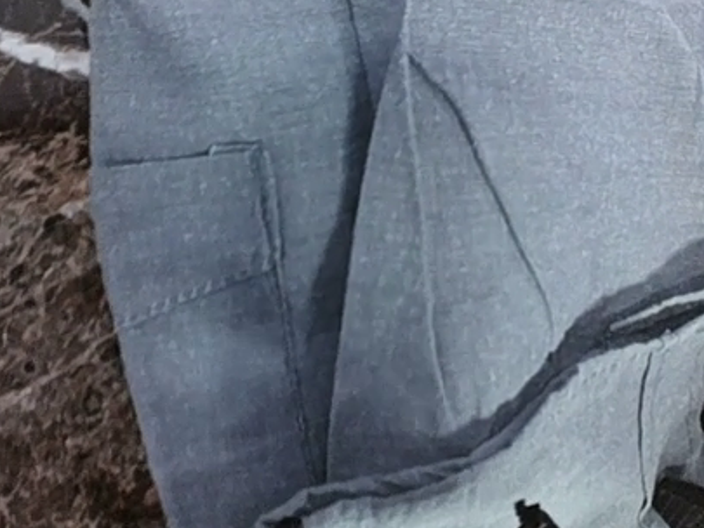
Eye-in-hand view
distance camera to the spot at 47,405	4.0 in
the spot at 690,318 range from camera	5.9 in
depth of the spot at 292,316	4.5 in
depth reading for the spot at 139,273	4.1 in
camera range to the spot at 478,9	4.8 in
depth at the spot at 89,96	4.1 in
